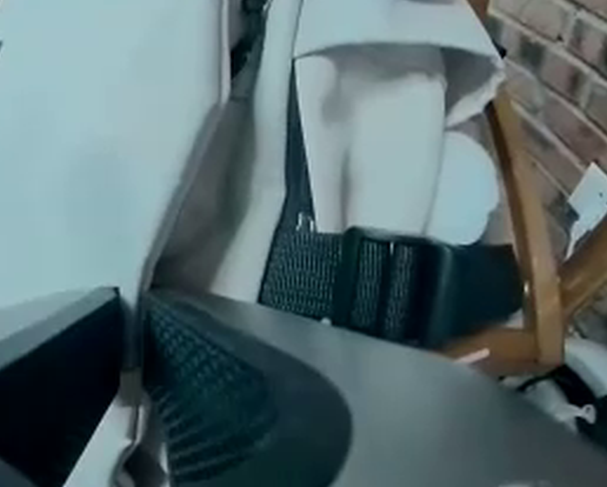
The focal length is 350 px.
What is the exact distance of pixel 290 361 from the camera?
8.3cm

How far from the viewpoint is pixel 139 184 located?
0.361 ft

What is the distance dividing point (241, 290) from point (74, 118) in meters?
0.094

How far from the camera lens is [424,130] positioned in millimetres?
130

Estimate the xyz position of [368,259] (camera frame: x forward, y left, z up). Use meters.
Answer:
(0.109, -0.018, -0.005)

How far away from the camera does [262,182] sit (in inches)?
4.79

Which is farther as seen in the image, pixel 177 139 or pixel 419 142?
pixel 419 142

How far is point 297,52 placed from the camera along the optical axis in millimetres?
116

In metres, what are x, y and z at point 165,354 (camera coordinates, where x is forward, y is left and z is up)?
(0.102, 0.037, -0.034)

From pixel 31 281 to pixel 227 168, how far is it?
0.300 ft

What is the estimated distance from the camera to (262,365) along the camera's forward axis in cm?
8.0

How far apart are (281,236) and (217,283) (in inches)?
1.04

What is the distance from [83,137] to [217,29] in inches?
2.69

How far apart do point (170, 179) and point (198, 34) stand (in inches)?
2.15

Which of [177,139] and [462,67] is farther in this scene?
[462,67]

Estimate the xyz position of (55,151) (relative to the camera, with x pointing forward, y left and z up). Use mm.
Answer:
(116, 98, 33)

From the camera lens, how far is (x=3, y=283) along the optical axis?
0.119 meters

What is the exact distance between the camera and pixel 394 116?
13.1 centimetres

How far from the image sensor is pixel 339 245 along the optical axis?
114mm

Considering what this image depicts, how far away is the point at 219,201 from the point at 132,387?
7.0cm
